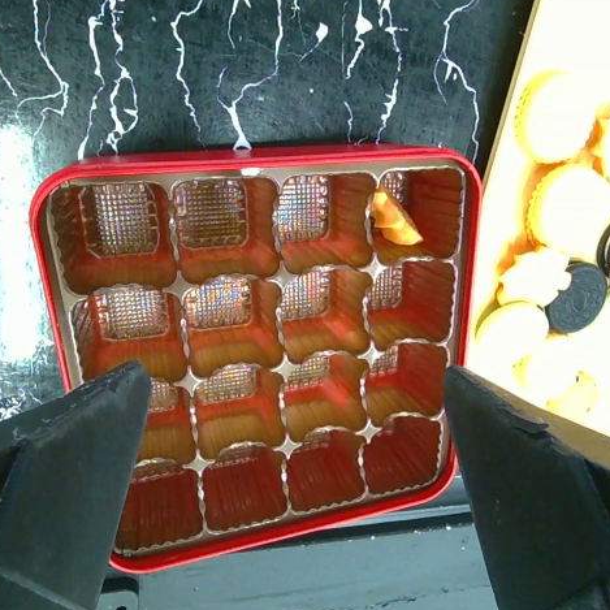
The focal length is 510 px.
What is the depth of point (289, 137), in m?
0.247
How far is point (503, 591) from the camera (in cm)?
10.6
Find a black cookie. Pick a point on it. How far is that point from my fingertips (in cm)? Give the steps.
Where the fingertips would meet: pixel (298, 373), depth: about 14.9 cm
Black cookie: pixel (579, 303), depth: about 31.8 cm
Forward = object depth - fingertip depth = 31.8 - 14.9 = 16.9 cm
Right of the fingertips: about 17.5 cm
Down from the fingertips: about -2.2 cm
Straight-line distance = sqrt(forward^2 + right^2 + down^2) = sqrt(16.9^2 + 17.5^2 + (-2.2)^2) = 24.4 cm
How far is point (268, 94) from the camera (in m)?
0.237
